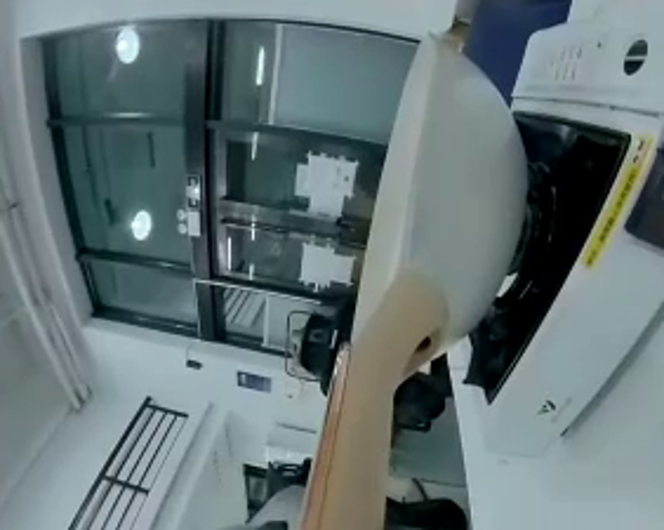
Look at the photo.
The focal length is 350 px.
depth check: the spot at pixel <281, 206> vs the spot at pixel <250, 55>, which is farther
Reply in plain English.
Comparing the spot at pixel <281, 206> with the spot at pixel <250, 55>, the object at greater depth is the spot at pixel <281, 206>.
Which has the larger depth value, the spot at pixel <248, 262> or the spot at pixel <231, 67>? Reply in plain English.
Comparing the spot at pixel <248, 262> with the spot at pixel <231, 67>, the object at greater depth is the spot at pixel <248, 262>.
How far is the spot at pixel <130, 415> from me, looking through this camera (m)? Reply in plain English.
The distance from the camera to the spot at pixel <130, 415> comes out to 4.39 metres.
How much distance separates the camera from the spot at pixel <156, 182> (m)? Reply in plain English.
The spot at pixel <156, 182> appears at a camera distance of 3.55 metres.
